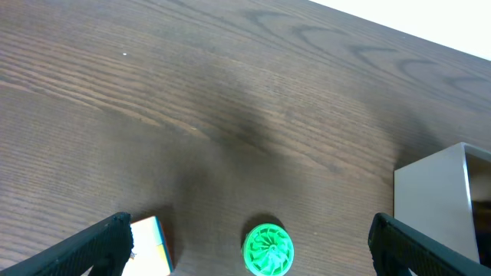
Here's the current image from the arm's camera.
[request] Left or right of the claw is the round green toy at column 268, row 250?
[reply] Right
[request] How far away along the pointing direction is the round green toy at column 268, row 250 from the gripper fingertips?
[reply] 104 mm
